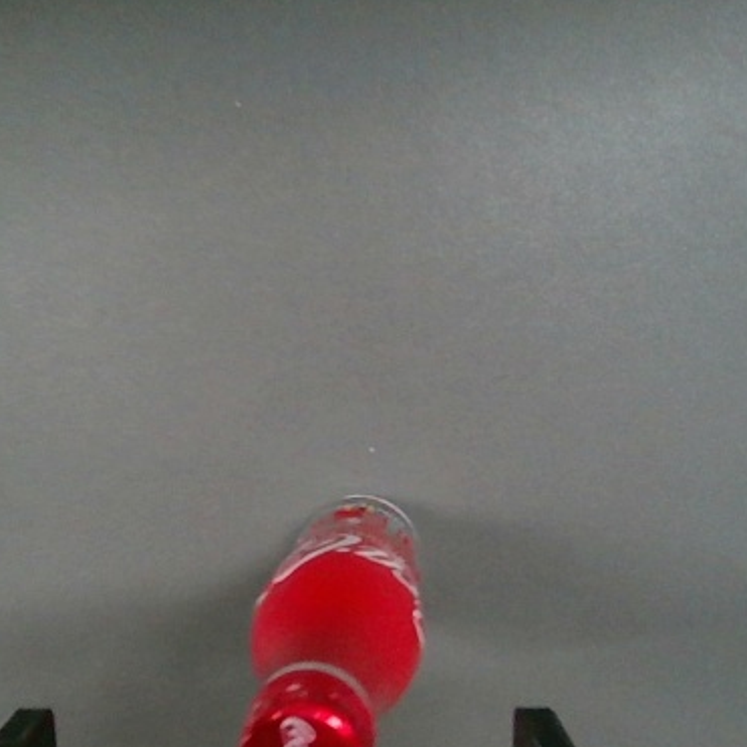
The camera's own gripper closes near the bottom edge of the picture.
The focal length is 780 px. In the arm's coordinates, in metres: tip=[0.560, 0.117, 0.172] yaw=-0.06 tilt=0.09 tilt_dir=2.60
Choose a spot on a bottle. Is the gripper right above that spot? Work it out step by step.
Bottle: pixel (337, 641)
Where the gripper would land: (276, 722)
Offset right in the image ≈ 0.011 m
Offset up in the image ≈ 0.008 m
Image right, in the arm's axes = (cos(yaw), sin(yaw)) = (cos(-0.06), sin(-0.06)) = (0.998, -0.060)
Image up, in the arm's axes = (-sin(yaw), cos(yaw)) = (0.060, 0.998)
Move = offset right * image right + offset up * image up = 0.011 * (0.998, -0.060) + 0.008 * (0.060, 0.998) = (0.011, 0.007) m
Target = tip + move = (0.560, 0.117) + (0.011, 0.007) = (0.571, 0.124) m
Distance to move = sqrt(0.011^2 + 0.007^2) = 0.013 m
Lined up (within 0.02 m)? 0.013 < 0.02, so yes
